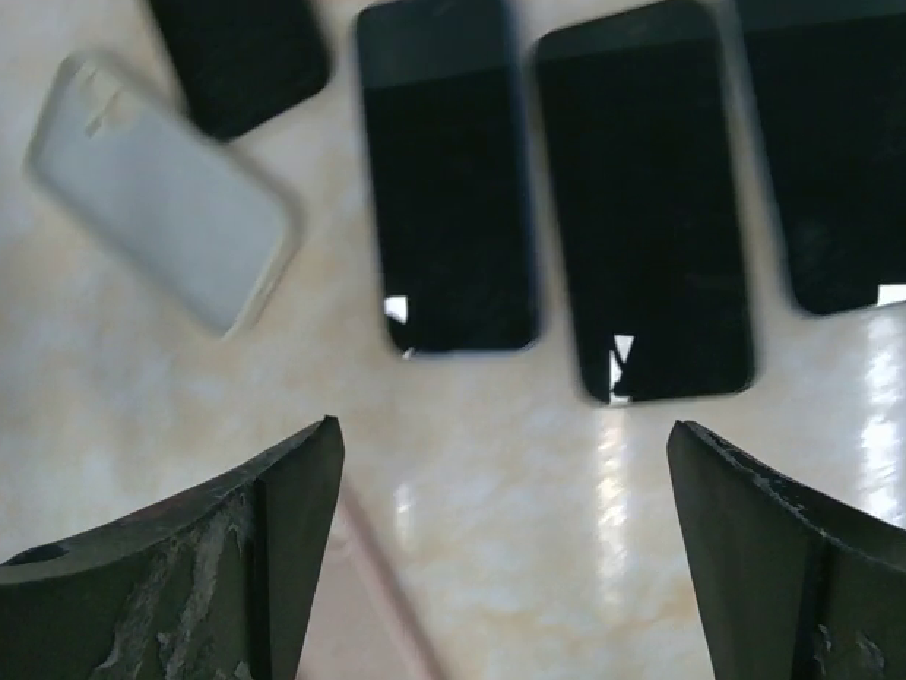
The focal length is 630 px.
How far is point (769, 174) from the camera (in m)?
0.227
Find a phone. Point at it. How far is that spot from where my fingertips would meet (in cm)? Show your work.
Where the fingertips would meet: at (505, 435), depth ≈ 14.9 cm
Phone: at (627, 66), depth ≈ 23.4 cm
Ahead = object depth - fingertip depth = 23.4 - 14.9 = 8.5 cm
Right of the fingertips ≈ 4.3 cm
Down from the fingertips ≈ -12.5 cm
Total distance = sqrt(ahead^2 + right^2 + down^2) = sqrt(8.5^2 + 4.3^2 + (-12.5)^2) = 15.7 cm
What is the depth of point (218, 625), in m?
0.087
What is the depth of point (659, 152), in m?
0.235
